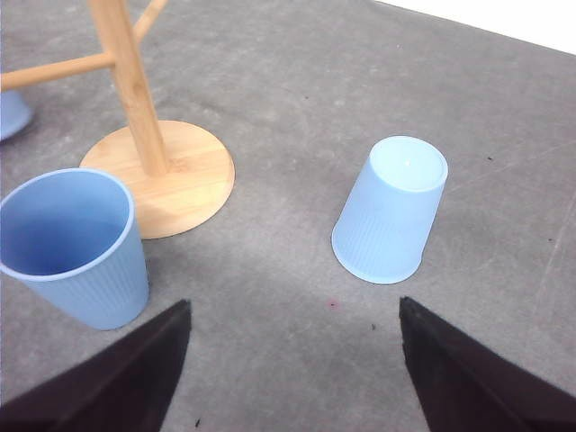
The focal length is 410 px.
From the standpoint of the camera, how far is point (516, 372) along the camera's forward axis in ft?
0.272

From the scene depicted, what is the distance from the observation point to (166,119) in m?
0.462

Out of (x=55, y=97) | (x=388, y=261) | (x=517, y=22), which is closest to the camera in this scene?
(x=388, y=261)

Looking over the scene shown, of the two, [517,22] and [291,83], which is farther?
[517,22]

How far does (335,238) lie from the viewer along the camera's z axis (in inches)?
14.53

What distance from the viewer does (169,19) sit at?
1.928ft

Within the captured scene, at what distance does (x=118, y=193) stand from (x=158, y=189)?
116 millimetres

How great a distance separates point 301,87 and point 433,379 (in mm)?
459

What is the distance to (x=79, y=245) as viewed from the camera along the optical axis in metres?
0.309

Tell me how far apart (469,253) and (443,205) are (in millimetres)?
57

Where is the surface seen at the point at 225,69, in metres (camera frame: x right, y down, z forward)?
(-0.090, -0.187, 0.525)

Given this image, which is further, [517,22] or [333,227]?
[517,22]

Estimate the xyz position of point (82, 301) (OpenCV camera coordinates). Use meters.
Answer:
(-0.133, 0.054, 0.255)

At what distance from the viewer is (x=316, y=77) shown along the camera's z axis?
529 millimetres

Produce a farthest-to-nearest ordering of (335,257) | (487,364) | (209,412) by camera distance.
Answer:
(335,257), (209,412), (487,364)

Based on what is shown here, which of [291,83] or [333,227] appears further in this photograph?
[291,83]

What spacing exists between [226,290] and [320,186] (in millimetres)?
146

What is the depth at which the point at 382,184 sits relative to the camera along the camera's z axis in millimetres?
287

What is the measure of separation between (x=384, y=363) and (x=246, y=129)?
0.286m

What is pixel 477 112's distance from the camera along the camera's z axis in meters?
0.507

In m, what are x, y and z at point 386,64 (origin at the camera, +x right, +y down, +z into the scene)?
(0.124, -0.205, 0.557)

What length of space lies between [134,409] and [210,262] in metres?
0.271

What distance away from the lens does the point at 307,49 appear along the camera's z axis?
0.567 meters
